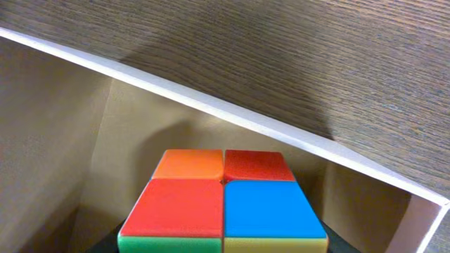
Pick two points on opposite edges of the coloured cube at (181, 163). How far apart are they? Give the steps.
Real size ≈ 2.5 cm
Endpoints: (159, 163), (222, 165)
Size in pixels = √((222 − 159)² + (165 − 163)²) = 63 px
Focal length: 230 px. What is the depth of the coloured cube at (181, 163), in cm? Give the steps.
Distance = focal length × real size / size in pixels = 230 × 2.5 / 63 = 9.1 cm
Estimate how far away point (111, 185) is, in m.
0.201
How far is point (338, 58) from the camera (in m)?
0.166
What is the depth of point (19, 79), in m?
0.118
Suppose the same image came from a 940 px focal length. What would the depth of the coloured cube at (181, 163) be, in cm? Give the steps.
Distance = focal length × real size / size in pixels = 940 × 2.5 / 63 = 37.3 cm
